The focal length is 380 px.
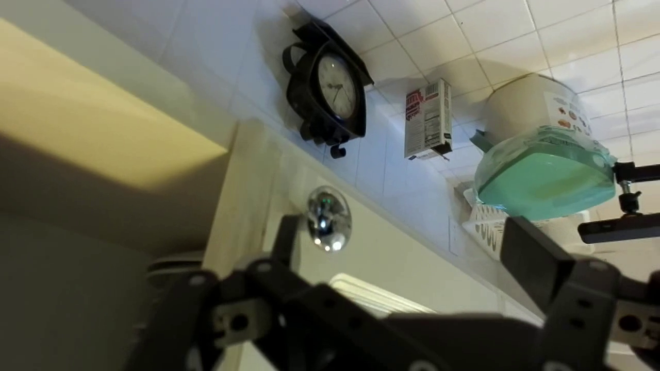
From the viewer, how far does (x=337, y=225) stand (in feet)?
0.57

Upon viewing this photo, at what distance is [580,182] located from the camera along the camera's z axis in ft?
2.34

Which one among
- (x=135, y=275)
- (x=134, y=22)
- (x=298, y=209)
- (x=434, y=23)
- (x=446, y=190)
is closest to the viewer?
(x=298, y=209)

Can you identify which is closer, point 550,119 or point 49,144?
point 49,144

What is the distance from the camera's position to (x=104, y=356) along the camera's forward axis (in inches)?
13.27

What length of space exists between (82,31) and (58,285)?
0.28 metres

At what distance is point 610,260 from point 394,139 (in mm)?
964

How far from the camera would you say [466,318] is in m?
0.10

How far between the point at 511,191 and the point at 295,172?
0.68 metres

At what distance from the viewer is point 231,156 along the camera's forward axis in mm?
178

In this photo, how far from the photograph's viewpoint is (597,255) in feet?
4.42

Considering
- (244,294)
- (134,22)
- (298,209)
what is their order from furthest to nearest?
(134,22) → (298,209) → (244,294)

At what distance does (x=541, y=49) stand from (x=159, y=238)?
0.73m

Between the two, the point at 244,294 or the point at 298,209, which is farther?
the point at 298,209

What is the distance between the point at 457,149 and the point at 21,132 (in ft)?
3.28

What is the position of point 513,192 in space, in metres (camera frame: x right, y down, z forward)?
(0.363, 0.014, 0.757)

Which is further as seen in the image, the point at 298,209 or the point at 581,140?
the point at 581,140

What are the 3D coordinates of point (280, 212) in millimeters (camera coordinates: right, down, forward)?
(-23, 12, 171)

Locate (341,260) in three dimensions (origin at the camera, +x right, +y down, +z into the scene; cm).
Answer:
(0.5, 3.9, 19.9)

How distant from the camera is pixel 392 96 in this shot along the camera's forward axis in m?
0.88

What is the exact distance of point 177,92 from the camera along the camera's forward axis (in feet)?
0.54

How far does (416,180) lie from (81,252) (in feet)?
2.73

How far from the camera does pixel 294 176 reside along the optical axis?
183mm
